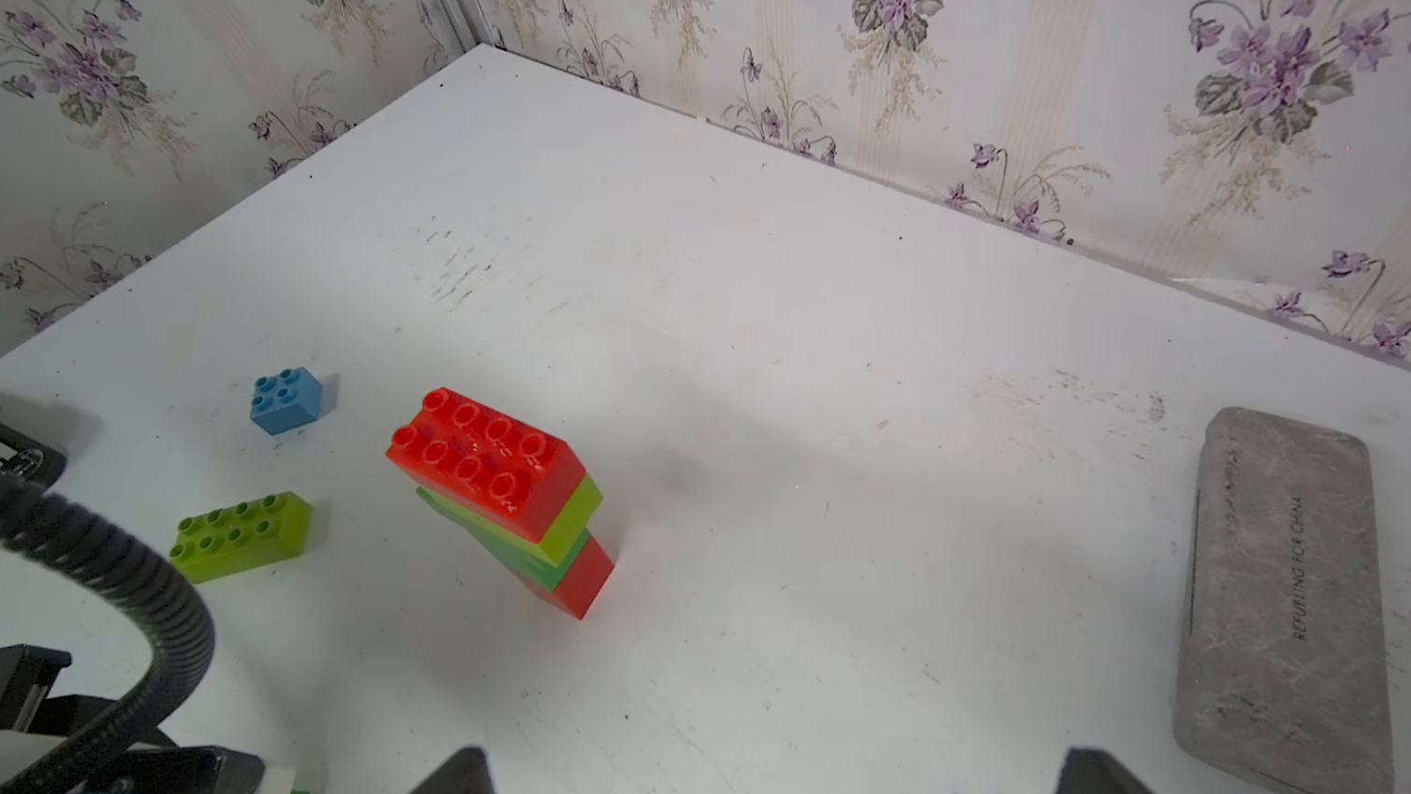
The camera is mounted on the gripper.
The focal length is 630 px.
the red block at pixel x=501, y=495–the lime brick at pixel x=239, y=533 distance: 26.4cm
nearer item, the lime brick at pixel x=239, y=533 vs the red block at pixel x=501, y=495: The red block
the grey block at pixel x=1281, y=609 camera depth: 26.6cm
